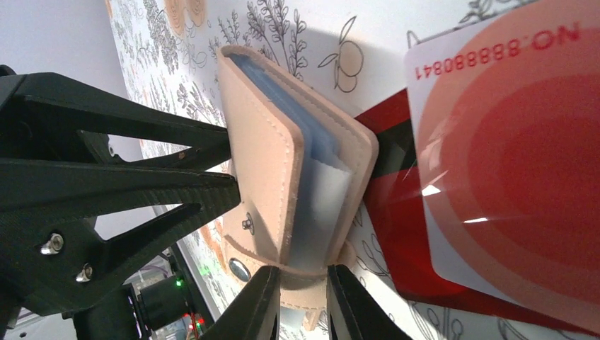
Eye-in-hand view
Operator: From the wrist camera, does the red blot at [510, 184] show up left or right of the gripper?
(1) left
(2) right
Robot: 2
